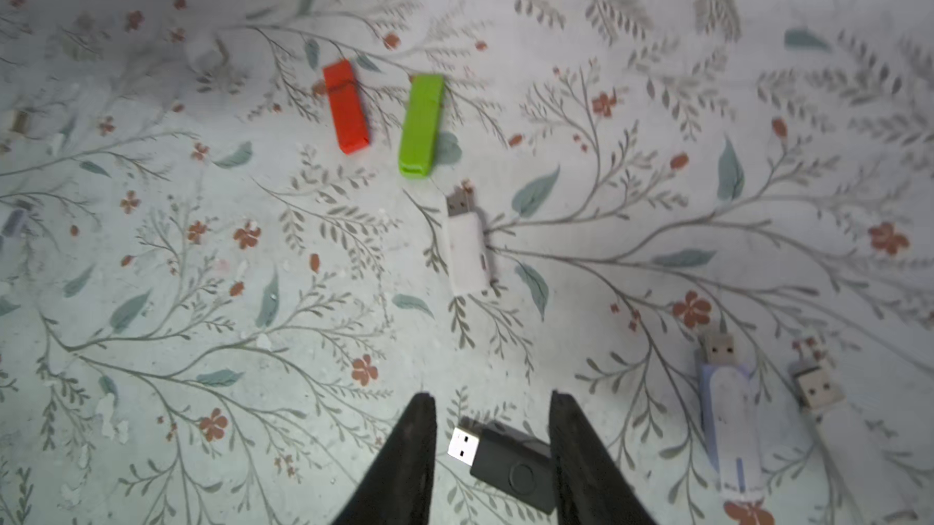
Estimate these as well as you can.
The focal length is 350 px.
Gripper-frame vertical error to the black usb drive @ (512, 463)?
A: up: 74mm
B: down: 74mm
B
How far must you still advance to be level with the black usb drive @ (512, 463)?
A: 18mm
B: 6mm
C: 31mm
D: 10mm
C
